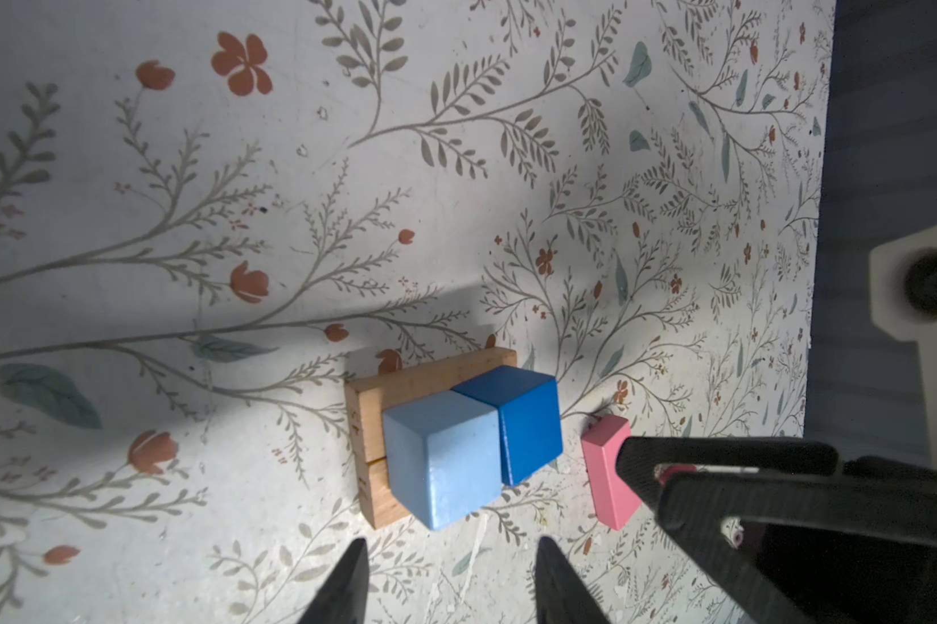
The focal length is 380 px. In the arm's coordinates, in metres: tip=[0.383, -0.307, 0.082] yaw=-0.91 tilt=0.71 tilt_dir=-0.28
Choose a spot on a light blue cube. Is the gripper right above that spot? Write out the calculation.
Light blue cube: pixel (440, 432)
Going straight down, the gripper lands at: (361, 483)
Error right in the picture ≈ 0.012 m
Error up in the picture ≈ 0.024 m
Picture right, in the arm's axes = (cos(yaw), sin(yaw)) = (cos(-0.91), sin(-0.91)) = (0.614, -0.790)
Picture up, in the arm's axes = (-sin(yaw), cos(yaw)) = (0.790, 0.614)
Move = error right * picture right + error up * picture up = 0.012 * (0.614, -0.790) + 0.024 * (0.790, 0.614) = (0.026, 0.005) m
Target = tip + move = (0.383, -0.307) + (0.026, 0.005) = (0.409, -0.302) m
Length of the move = sqrt(0.026^2 + 0.005^2) = 0.026 m
Lined up (within 0.02 m)? 0.026 >= 0.02, so no
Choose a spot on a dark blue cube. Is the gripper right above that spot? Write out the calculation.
Dark blue cube: pixel (520, 392)
Going straight down, the gripper lands at: (361, 483)
Error right in the picture ≈ 0.048 m
Error up in the picture ≈ 0.031 m
Picture right, in the arm's axes = (cos(yaw), sin(yaw)) = (cos(-0.91), sin(-0.91)) = (0.614, -0.790)
Picture up, in the arm's axes = (-sin(yaw), cos(yaw)) = (0.790, 0.614)
Move = error right * picture right + error up * picture up = 0.048 * (0.614, -0.790) + 0.031 * (0.790, 0.614) = (0.054, -0.019) m
Target = tip + move = (0.383, -0.307) + (0.054, -0.019) = (0.437, -0.326) m
Length of the move = sqrt(0.054^2 + (-0.019)^2) = 0.057 m
Lined up (within 0.02 m)? 0.057 >= 0.02, so no
